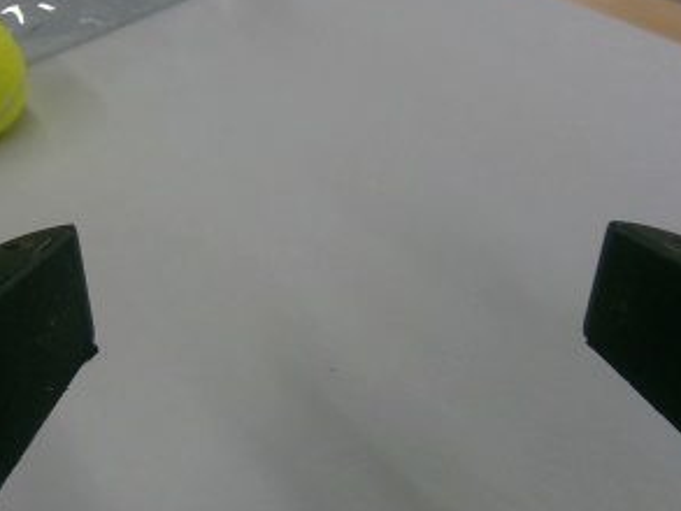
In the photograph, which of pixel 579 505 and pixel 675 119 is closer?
pixel 579 505

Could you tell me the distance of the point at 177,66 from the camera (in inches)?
11.15

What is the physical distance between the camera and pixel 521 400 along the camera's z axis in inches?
7.13

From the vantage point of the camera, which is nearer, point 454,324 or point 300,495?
point 300,495

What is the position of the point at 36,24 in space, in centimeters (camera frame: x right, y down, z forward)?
(-19.4, -14.7, 30.3)

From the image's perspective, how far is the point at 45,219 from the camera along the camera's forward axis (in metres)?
0.210

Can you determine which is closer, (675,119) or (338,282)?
(338,282)

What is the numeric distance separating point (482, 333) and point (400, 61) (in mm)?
176

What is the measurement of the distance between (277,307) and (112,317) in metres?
0.063

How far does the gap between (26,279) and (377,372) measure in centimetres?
13.3

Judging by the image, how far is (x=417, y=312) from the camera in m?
0.198

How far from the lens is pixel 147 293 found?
0.631ft

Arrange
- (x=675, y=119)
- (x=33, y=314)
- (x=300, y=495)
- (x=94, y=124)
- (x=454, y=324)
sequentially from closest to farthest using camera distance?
(x=33, y=314) → (x=300, y=495) → (x=454, y=324) → (x=94, y=124) → (x=675, y=119)

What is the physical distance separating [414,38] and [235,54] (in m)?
0.110

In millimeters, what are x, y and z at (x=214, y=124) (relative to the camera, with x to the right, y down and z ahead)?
(-65, -68, 255)

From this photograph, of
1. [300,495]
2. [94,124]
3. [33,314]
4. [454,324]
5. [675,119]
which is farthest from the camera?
[675,119]

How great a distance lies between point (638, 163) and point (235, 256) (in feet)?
0.658

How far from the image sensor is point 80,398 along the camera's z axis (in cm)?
16.6

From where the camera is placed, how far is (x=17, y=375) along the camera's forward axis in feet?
0.217

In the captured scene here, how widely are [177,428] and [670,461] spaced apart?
16.2 cm

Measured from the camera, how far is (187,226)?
21.4 cm

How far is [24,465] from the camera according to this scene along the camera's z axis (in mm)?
151

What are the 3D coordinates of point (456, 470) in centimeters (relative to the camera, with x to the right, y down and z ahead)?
(3.7, 6.9, 16.5)
